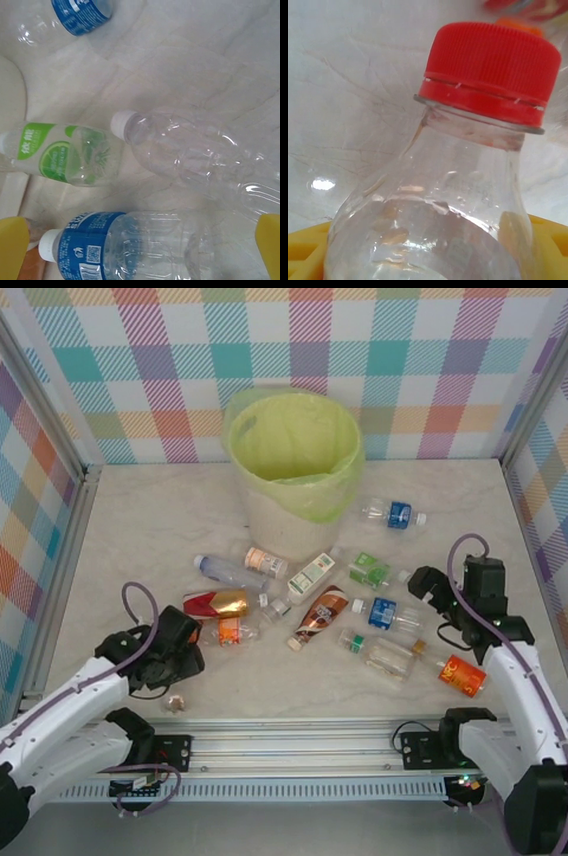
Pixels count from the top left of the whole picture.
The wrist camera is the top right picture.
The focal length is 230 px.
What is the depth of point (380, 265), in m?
0.058
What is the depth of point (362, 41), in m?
0.121
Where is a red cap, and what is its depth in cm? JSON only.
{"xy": [489, 73], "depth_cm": 5.8}
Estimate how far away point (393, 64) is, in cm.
12.5
